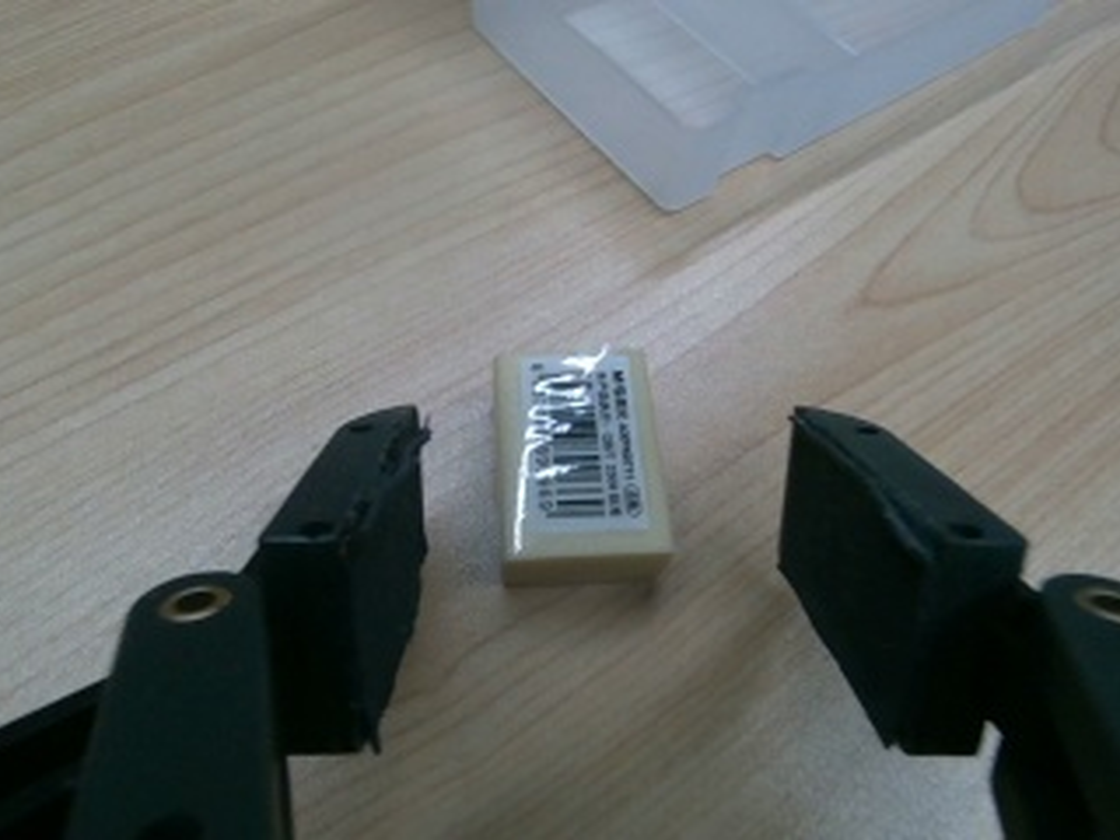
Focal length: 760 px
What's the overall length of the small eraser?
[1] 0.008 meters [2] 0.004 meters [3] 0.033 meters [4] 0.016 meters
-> 3
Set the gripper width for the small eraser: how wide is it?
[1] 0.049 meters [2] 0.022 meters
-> 2
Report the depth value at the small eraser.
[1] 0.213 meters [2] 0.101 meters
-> 2
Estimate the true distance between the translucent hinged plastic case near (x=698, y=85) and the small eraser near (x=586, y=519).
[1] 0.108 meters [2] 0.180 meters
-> 1
